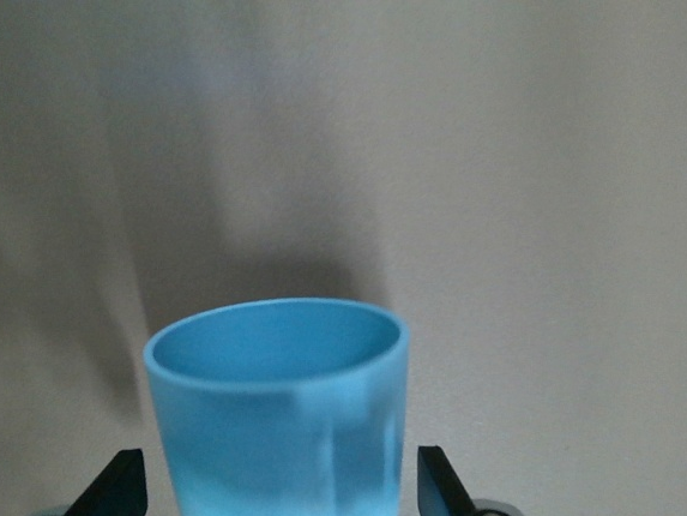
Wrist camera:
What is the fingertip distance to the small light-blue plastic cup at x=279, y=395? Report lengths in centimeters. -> 5.8 cm
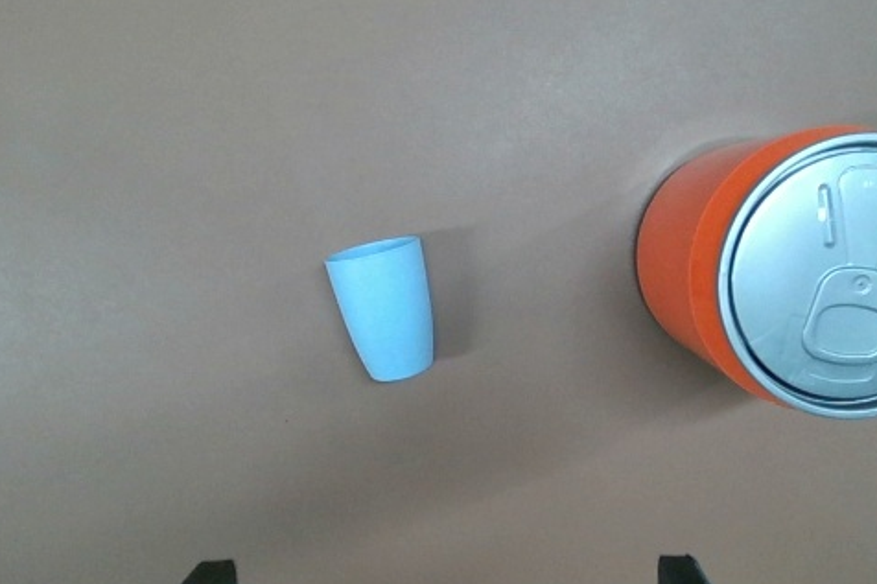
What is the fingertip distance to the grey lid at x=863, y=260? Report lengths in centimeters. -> 34.0 cm
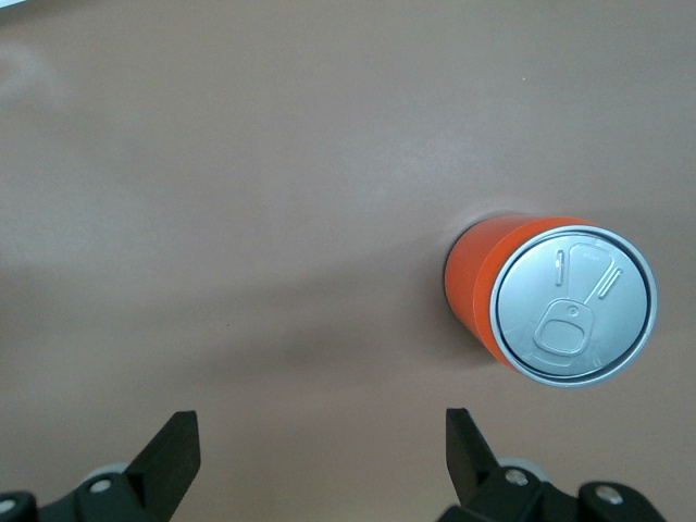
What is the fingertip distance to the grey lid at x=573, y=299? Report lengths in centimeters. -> 34.5 cm
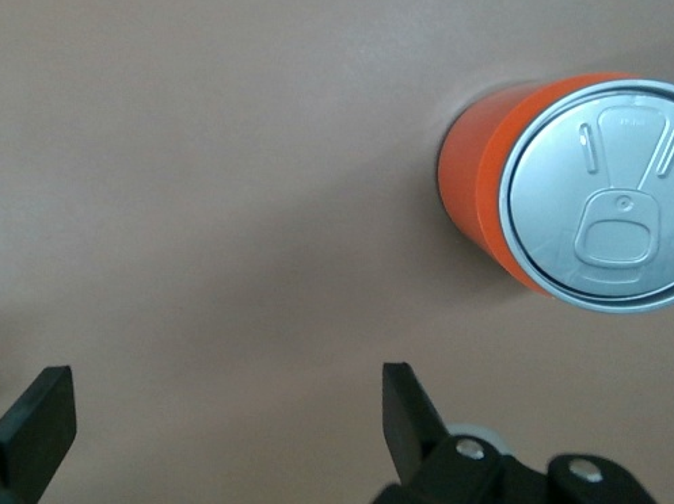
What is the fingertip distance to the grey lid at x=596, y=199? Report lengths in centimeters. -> 32.1 cm
